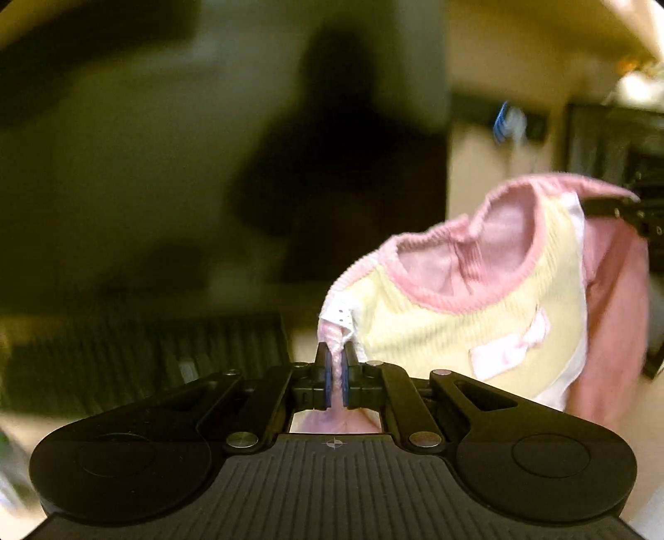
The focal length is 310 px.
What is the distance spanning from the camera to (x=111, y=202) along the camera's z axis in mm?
247

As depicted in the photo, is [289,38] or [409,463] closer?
[409,463]

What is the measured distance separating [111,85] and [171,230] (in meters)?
0.171

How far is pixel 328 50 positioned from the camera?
0.237 m

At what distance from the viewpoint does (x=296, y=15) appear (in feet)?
0.710

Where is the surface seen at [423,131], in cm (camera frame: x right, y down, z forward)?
(9.4, -14.7, 28.5)

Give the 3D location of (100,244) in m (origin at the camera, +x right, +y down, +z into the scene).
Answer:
(-0.243, -0.031, 0.257)

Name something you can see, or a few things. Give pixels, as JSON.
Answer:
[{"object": "garment", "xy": [490, 315]}, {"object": "little pale bow", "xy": [515, 344]}]

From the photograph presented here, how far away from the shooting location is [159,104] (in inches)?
8.90

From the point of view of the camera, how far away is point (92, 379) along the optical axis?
263 mm

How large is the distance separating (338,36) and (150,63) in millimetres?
185

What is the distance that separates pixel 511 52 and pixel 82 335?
0.850 m

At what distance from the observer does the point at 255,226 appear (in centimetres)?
29.0

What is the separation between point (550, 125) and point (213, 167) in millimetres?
671

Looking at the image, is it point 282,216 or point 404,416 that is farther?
point 282,216

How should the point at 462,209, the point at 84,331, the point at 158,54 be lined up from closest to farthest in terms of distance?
1. the point at 158,54
2. the point at 84,331
3. the point at 462,209

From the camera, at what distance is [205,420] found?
66 mm

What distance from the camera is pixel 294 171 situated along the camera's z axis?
0.278 meters
